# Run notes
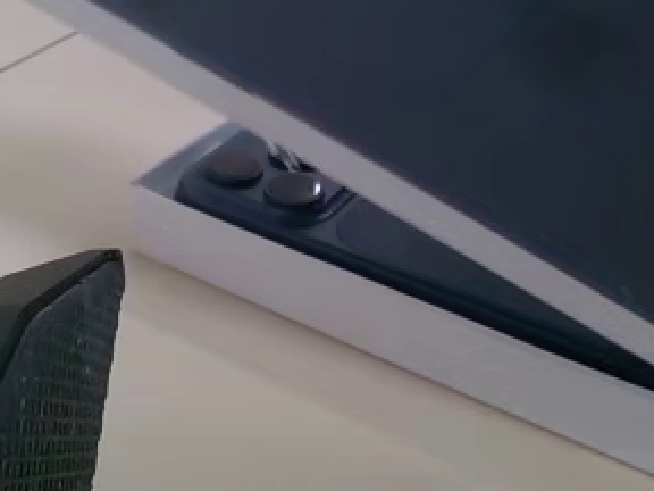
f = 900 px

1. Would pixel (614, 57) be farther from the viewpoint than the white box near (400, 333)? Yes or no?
no
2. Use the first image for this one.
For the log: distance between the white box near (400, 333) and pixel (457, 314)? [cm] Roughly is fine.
2
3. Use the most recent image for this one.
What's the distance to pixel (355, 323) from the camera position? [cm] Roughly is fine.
22
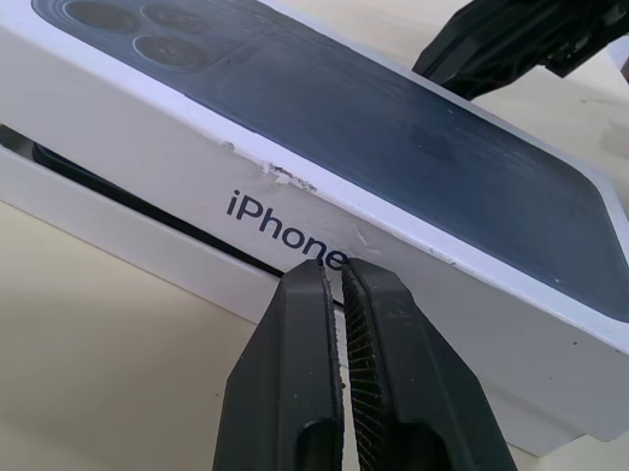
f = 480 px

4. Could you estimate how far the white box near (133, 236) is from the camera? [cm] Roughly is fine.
12
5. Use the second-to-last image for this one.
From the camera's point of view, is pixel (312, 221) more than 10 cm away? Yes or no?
yes
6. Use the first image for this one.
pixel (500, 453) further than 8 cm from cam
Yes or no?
yes
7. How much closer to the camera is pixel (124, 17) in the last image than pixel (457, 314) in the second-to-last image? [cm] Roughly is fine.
8
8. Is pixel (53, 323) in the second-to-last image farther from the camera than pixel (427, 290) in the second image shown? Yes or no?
no
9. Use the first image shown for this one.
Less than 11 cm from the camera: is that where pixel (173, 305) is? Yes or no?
no
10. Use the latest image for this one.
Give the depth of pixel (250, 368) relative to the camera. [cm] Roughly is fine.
7
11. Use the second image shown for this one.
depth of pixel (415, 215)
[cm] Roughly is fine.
10
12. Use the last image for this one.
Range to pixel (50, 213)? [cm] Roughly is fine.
13
